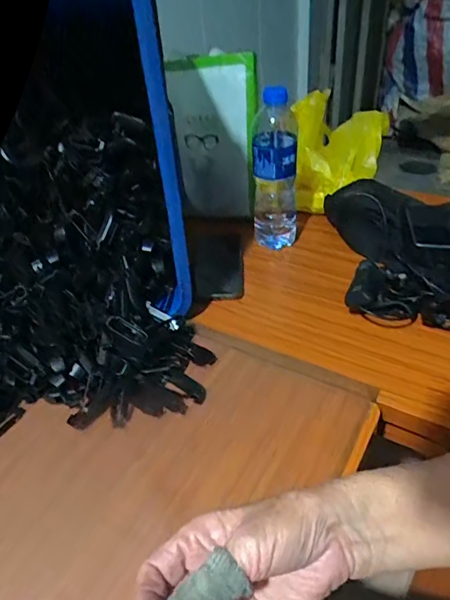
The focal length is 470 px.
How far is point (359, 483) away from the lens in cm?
29.5

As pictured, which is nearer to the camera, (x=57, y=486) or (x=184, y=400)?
(x=57, y=486)

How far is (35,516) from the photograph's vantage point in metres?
0.438

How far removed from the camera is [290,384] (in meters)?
0.525

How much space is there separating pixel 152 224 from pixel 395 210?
39.6 centimetres

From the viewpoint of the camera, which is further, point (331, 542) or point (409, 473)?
point (409, 473)

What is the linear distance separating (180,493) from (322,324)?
0.921 feet

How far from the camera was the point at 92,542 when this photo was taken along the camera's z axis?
42.0 cm

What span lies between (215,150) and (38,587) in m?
0.632

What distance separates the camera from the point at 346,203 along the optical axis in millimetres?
782

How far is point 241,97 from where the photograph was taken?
71.0 cm

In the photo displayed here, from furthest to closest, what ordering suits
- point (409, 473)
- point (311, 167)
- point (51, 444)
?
point (311, 167) → point (51, 444) → point (409, 473)

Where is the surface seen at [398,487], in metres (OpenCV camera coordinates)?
(0.107, 0.116, 0.293)

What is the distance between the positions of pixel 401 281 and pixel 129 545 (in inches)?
16.10

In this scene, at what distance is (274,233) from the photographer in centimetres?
74.3

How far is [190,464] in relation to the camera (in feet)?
1.523

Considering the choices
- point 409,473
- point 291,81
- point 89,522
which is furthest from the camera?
point 291,81

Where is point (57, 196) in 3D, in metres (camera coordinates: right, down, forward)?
(-0.204, -0.125, 0.574)

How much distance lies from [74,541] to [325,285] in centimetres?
44.6

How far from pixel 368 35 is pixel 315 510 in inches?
64.55

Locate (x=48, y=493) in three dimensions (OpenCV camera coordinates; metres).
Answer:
(-0.169, 0.185, 0.452)

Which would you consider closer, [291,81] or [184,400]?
[184,400]

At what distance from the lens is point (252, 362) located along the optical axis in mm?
560
